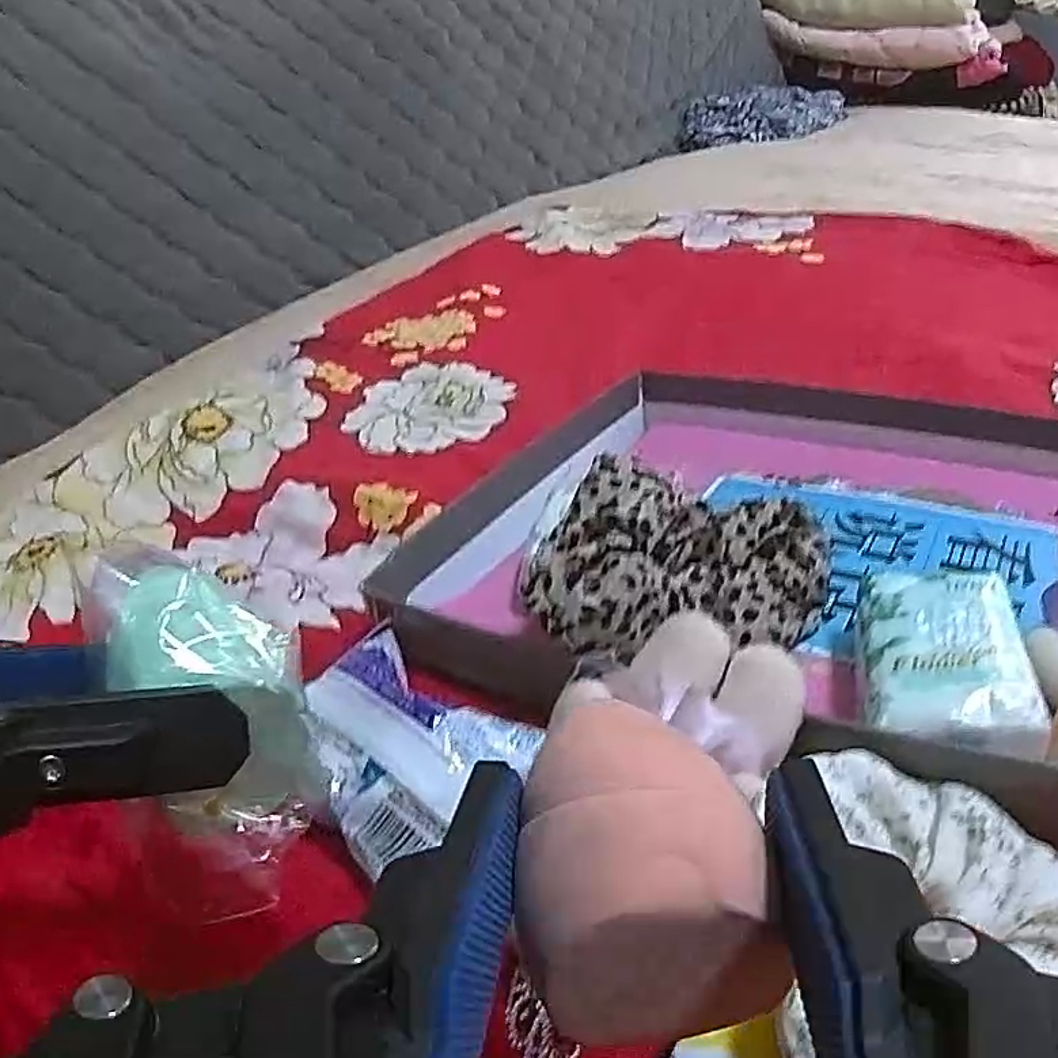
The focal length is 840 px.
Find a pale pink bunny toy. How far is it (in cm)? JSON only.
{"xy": [645, 933], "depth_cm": 9.9}
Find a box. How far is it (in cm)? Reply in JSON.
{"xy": [879, 431], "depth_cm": 41.0}
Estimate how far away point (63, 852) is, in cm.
23.7
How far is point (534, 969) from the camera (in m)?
0.105
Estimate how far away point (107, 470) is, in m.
0.431
